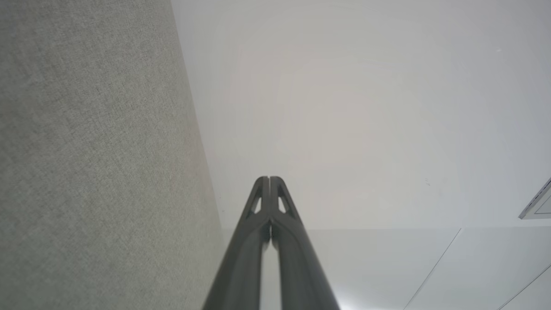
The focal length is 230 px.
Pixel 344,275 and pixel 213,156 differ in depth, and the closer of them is pixel 213,156.
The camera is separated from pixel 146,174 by 229 millimetres.
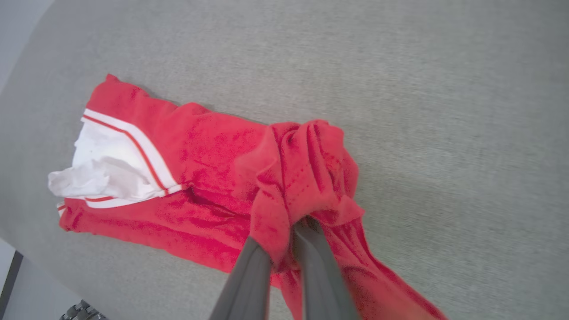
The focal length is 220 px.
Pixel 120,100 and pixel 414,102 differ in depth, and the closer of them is pixel 414,102.
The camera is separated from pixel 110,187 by 198 millimetres.
